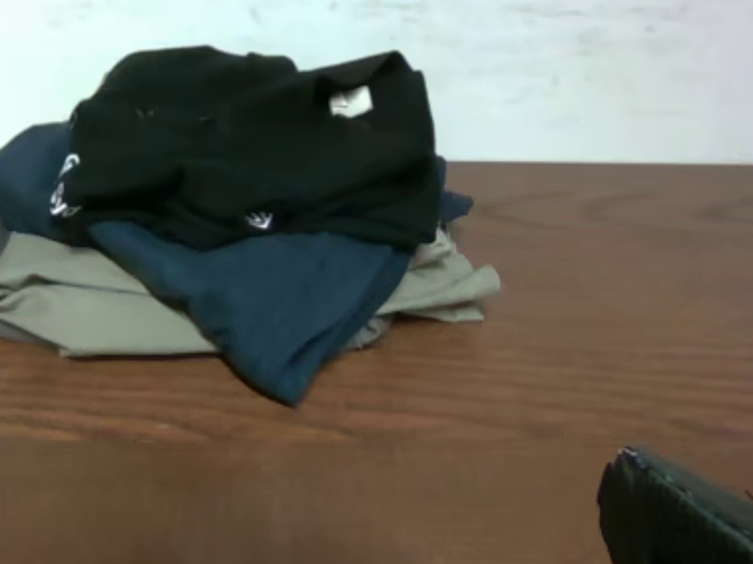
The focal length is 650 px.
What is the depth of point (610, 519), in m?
0.09
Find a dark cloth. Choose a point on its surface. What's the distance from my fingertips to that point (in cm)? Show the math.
Where the fingertips would meet: at (291, 485), depth ≈ 9.5 cm
Dark cloth: at (220, 158), depth ≈ 35.8 cm
Forward = object depth − fingertip depth = 35.8 − 9.5 = 26.3 cm
Right of the fingertips ≈ -4.2 cm
Down from the fingertips ≈ -8.8 cm
Straight-line distance = √(forward² + right² + down²) = √(26.3² + (-4.2)² + (-8.8)²) = 28.0 cm
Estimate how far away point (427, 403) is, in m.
0.34
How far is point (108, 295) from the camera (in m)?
0.35
